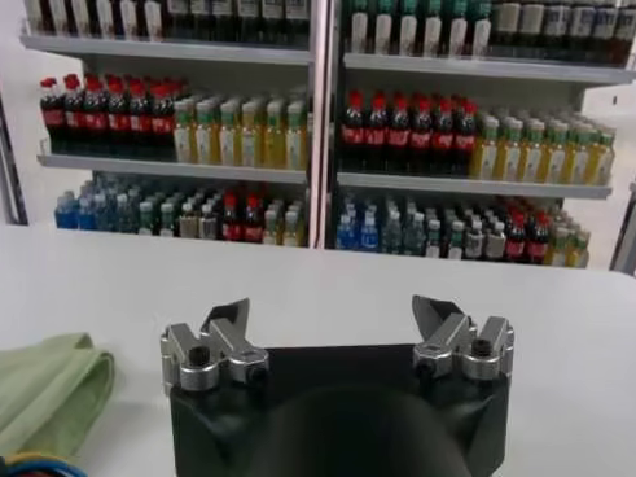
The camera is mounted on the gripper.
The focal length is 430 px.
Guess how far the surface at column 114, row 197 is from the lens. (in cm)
153
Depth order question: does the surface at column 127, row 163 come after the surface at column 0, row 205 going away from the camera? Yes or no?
No
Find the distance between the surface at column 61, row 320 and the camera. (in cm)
42
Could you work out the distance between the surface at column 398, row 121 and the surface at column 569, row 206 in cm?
83
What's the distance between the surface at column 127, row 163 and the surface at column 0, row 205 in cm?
132
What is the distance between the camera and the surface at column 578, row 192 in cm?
133
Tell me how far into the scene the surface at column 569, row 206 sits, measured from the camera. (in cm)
163
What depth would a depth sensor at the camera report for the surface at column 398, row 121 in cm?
134
